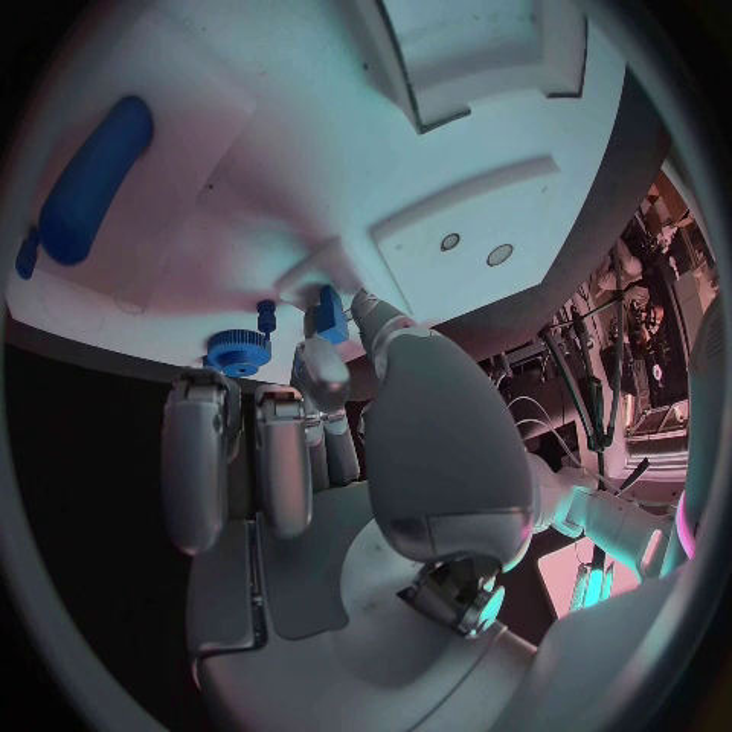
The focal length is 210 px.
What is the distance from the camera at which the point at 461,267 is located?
0.429ft

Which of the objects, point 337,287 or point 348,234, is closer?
point 348,234

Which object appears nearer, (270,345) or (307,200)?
(307,200)

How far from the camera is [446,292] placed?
15.9 centimetres

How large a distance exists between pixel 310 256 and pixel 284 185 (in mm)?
40

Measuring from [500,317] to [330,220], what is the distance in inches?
11.59

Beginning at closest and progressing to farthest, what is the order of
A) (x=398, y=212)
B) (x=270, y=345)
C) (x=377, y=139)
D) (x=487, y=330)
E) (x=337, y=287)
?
(x=377, y=139) < (x=398, y=212) < (x=337, y=287) < (x=270, y=345) < (x=487, y=330)

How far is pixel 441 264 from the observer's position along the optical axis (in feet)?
0.409

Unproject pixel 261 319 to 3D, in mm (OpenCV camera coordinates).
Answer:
(-69, -26, 131)

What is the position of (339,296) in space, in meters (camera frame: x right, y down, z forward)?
(-0.015, -0.037, 0.135)

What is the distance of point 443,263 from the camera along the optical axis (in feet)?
0.407

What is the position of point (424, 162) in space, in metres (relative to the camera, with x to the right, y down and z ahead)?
(0.028, -0.072, 0.071)

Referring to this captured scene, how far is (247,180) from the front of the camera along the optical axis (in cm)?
6.2

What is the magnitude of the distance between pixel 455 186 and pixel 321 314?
0.095 meters

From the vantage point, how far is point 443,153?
6.7 cm

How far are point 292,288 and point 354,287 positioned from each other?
0.041 m

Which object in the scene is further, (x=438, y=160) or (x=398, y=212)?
(x=398, y=212)

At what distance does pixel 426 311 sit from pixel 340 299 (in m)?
0.088

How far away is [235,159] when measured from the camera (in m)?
0.053

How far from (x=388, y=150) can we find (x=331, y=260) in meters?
0.055

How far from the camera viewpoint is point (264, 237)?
0.088 meters

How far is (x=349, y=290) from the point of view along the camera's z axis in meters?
0.134

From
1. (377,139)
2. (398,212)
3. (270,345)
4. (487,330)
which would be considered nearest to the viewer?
(377,139)
